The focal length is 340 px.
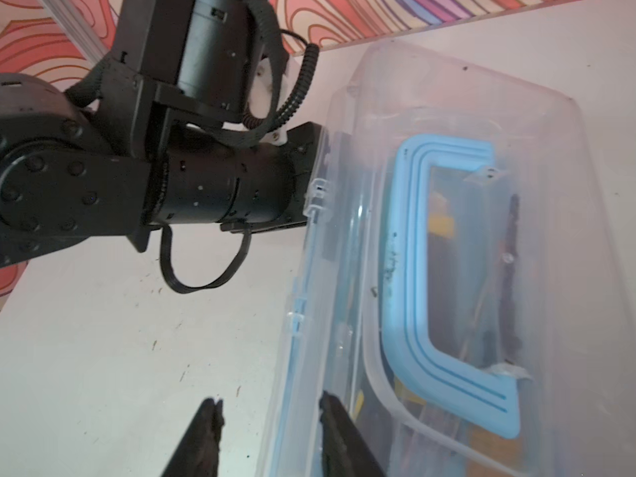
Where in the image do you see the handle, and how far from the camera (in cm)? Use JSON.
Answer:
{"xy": [400, 288], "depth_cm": 19.5}

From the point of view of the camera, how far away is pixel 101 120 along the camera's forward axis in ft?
0.496

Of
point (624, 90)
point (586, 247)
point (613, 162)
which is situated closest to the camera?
point (586, 247)

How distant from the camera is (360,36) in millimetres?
558

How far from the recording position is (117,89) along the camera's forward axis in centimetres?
14.2

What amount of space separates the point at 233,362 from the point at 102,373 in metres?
0.175

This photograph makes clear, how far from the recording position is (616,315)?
288 millimetres

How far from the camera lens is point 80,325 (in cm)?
41.2

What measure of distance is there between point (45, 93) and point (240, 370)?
27.6 centimetres

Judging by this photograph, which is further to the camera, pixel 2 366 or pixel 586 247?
pixel 2 366

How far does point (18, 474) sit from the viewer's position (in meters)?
0.336

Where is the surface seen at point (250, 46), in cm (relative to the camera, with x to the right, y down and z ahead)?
(-3.4, -8.9, 15.8)

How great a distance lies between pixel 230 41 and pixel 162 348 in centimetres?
32.8

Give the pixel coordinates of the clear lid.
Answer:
(555, 236)

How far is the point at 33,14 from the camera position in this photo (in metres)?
0.530

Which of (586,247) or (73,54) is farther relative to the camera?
(73,54)

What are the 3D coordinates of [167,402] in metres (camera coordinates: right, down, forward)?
(-0.157, 0.160, 0.334)

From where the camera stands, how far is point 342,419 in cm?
8.5

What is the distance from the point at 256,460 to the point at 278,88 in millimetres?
281
